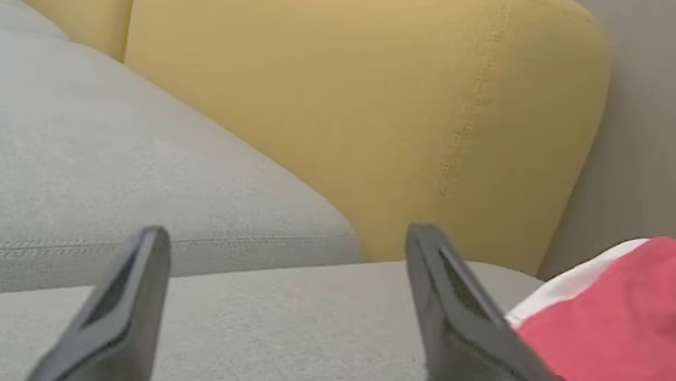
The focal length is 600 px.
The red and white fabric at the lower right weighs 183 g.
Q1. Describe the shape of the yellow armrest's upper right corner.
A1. Smoothly rounded

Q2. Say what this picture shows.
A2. A two-finger gripper is held in front of a sofa with grey and yellow upholstery, with a piece of fabric at the lower right.

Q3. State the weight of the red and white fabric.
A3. 183 g

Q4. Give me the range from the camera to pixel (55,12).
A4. 193.0 cm

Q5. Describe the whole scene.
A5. The view looks across the grey seat of a sofa toward a yellow upholstered part with visible stitching. Two dark gripper fingers reach in from the bottom, and some red and white fabric sits at the lower right. A plain greyish surface fills the background on the right.

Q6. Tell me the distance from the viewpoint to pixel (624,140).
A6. 87.7 cm

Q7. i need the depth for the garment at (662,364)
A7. 31.3 cm

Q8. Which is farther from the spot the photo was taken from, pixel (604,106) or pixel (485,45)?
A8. Pixel (604,106)

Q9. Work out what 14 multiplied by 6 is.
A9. 14 multiplied by 6 is 84.

